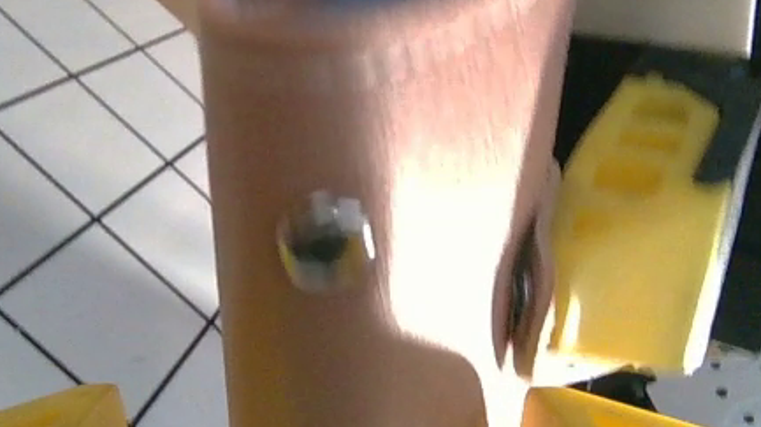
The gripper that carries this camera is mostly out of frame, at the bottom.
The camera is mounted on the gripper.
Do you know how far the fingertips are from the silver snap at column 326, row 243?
Approximately 2.1in.

